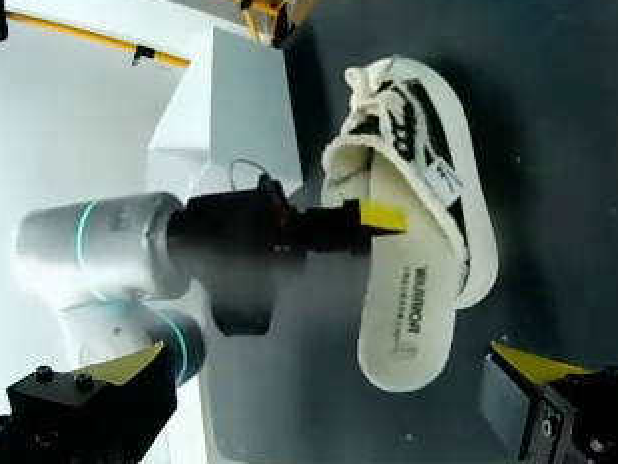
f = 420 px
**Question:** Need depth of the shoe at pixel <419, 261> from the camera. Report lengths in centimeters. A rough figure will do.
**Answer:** 30

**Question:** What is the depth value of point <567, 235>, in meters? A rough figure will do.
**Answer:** 0.27

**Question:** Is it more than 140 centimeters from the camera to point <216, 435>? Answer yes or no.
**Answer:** No

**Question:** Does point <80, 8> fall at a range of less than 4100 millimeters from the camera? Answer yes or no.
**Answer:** Yes

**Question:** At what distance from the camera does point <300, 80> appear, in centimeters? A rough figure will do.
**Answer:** 64

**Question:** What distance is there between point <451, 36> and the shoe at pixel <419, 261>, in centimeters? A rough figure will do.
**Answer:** 25

